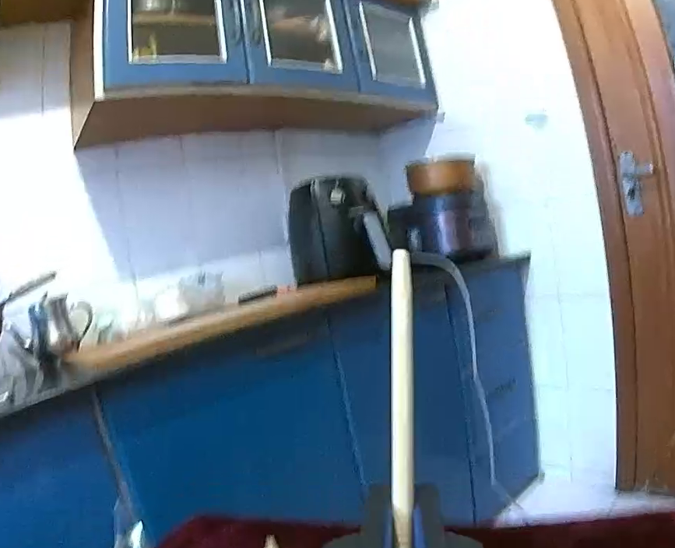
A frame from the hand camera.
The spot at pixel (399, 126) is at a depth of 172.9 cm.
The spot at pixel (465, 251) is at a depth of 135.9 cm.
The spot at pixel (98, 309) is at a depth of 112.8 cm.
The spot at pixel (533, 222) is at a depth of 139.2 cm.
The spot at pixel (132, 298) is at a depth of 119.2 cm.
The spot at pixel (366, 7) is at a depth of 139.2 cm.
